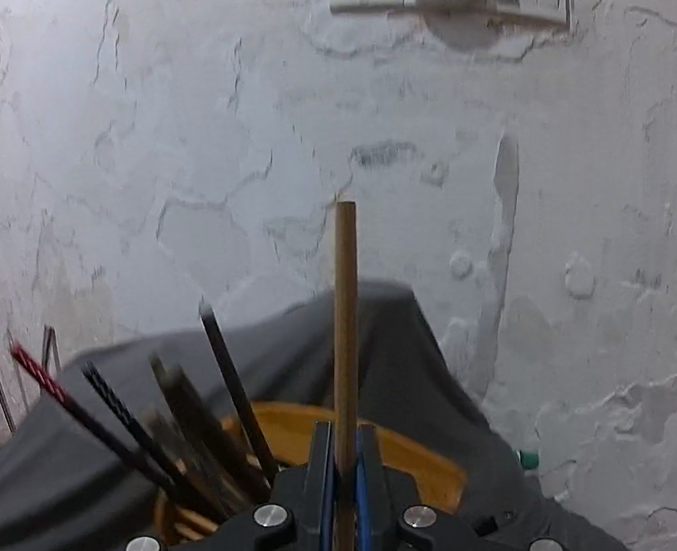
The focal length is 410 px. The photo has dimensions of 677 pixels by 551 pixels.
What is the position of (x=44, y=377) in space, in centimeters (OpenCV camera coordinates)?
(-12.4, 3.8, 13.5)

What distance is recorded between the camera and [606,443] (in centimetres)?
36.9

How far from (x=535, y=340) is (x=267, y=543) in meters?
0.388

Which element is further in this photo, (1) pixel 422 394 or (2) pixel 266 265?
(2) pixel 266 265

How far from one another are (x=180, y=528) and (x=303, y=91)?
421 mm

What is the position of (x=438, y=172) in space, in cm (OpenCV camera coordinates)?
(9.9, -10.4, 39.3)

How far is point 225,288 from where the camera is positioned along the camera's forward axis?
0.502m

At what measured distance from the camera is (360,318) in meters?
0.260

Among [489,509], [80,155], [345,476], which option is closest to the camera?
[345,476]

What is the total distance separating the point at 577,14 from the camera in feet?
1.005

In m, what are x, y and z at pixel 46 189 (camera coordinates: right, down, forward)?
(-0.537, -0.176, 0.607)

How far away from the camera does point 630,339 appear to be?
0.347m

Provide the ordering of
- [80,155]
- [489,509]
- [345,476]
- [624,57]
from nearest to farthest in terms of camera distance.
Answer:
[345,476]
[489,509]
[624,57]
[80,155]

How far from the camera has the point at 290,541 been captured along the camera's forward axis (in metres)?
0.068

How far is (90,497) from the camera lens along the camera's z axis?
207 millimetres

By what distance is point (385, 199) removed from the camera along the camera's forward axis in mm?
416

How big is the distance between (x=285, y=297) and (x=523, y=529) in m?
0.350

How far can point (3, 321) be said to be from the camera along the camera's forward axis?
764mm

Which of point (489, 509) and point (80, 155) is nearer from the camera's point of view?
point (489, 509)

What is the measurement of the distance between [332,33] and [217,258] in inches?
11.96

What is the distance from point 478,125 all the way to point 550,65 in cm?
10.5

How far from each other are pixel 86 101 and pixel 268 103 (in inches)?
14.15

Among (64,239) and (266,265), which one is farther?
(64,239)
